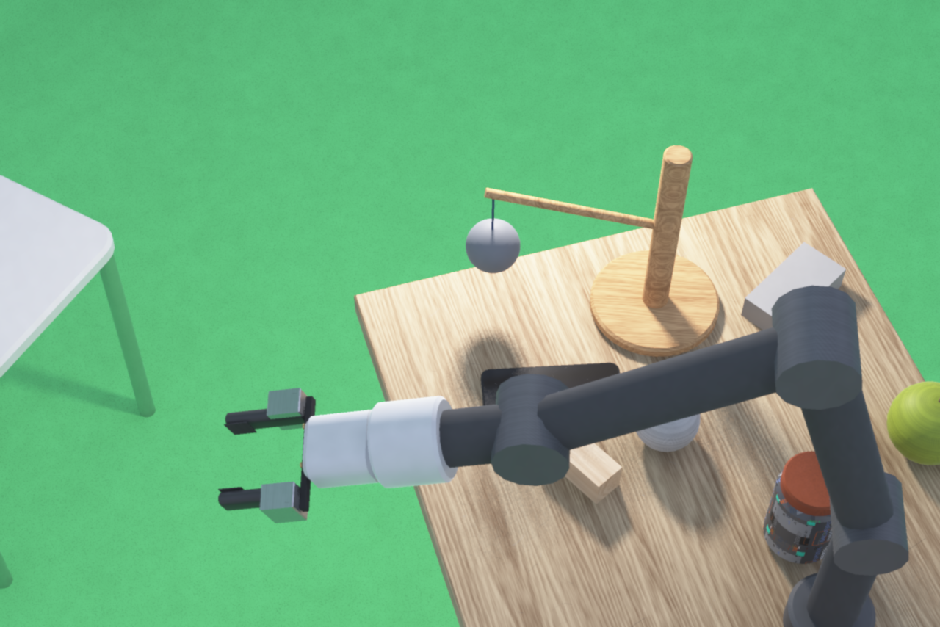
<question>Need the camera-distance difference: the ball near (493, 246) minus pixel (637, 377). [m] Leave out the unit.</question>
<answer>0.42</answer>
<question>Need the camera-distance difference: pixel (893, 291) minus pixel (474, 247). [m] Leave out the unit.</question>
<answer>1.30</answer>
<question>Need the camera-distance difference: pixel (756, 90) minus pixel (767, 335). [m] Leave out the unit.</question>
<answer>2.10</answer>
<question>Need the camera-distance difference: pixel (56, 521) minus the jar near (799, 512). [m] Leave out the unit.</question>
<answer>1.16</answer>
<question>Compute the depth of pixel (373, 136) in camera coordinates. [m] Leave out the unit.</question>
<answer>3.15</answer>
<question>Based on this photo, what's the distance between the jar near (799, 512) and pixel (893, 291)? [m] Leave out the unit.</question>
<answer>1.56</answer>
<question>how far the ball near (493, 246) from pixel (756, 90)
[m] Leave out the unit.</question>
<answer>1.76</answer>
